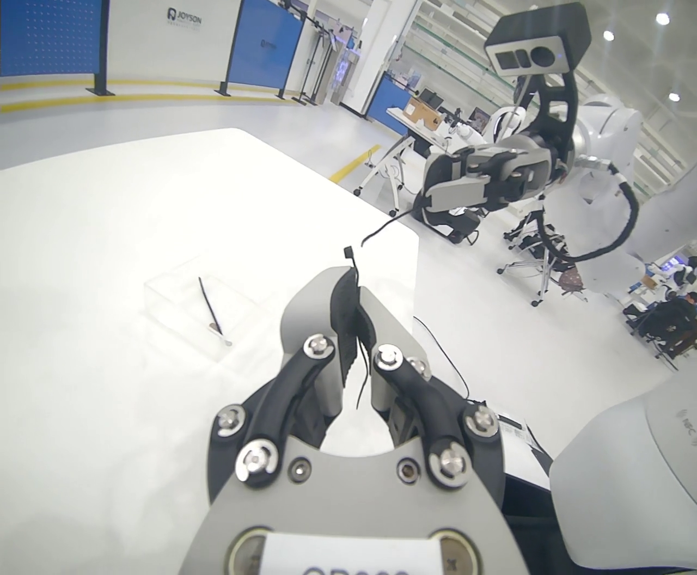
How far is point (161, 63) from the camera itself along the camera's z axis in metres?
1.96

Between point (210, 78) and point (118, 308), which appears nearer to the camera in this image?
point (118, 308)

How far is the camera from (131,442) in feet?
0.61

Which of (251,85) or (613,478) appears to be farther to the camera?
(251,85)

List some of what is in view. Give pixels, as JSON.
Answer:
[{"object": "zip tie", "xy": [348, 252]}, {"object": "clear tray", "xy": [162, 305]}]

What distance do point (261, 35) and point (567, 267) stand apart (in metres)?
4.02

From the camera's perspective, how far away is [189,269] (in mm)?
319

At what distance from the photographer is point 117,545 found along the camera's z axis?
14.5 centimetres

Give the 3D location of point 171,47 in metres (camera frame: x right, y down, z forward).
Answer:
(-1.489, -1.959, 1.939)

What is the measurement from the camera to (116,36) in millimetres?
1547

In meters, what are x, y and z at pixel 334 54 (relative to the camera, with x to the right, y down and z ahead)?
(-0.317, -3.769, 4.021)

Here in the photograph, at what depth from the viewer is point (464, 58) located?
14.179 feet

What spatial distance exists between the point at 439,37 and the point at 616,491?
20.271 ft

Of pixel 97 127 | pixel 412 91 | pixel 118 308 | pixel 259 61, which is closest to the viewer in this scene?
pixel 118 308

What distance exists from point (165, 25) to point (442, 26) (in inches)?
177.74

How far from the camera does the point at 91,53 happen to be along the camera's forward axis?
4.751 feet

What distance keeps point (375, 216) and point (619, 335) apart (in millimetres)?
3989

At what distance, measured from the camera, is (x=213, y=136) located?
59.5 cm
